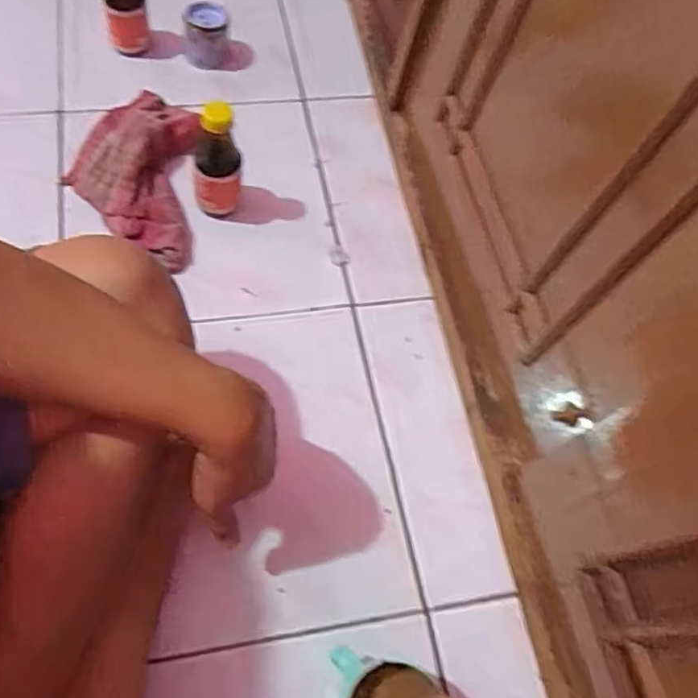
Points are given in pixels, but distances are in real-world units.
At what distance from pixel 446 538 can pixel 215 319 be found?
31.1cm

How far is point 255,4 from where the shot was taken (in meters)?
1.074

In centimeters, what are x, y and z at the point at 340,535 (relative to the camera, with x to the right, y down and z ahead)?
(-1.0, 16.9, 60.4)

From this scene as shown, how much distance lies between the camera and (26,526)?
412mm

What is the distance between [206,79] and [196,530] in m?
0.620

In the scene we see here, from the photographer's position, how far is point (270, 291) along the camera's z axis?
27.46 inches

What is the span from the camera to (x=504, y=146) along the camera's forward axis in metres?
0.838

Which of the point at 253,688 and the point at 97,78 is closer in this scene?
the point at 253,688

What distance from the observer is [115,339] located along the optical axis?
393 mm

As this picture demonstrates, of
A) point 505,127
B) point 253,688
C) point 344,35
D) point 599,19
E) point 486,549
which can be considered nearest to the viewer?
point 253,688

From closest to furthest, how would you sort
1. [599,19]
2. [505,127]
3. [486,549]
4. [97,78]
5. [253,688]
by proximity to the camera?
[253,688], [486,549], [599,19], [505,127], [97,78]

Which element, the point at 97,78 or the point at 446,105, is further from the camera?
the point at 97,78

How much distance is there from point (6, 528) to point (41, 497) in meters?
0.027

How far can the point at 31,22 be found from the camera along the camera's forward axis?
0.893 m

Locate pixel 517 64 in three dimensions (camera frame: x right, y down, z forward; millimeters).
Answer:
(188, -323, 731)

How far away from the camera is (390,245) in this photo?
0.753 m

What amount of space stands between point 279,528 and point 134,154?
0.441 m

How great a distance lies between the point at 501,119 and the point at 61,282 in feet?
1.995

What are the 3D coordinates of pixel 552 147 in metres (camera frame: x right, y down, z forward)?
(0.257, -0.258, 0.836)

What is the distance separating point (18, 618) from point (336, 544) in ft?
0.908

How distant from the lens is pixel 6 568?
0.406 metres

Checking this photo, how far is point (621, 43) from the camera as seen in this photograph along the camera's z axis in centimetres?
70.8

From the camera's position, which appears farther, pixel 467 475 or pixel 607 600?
pixel 467 475
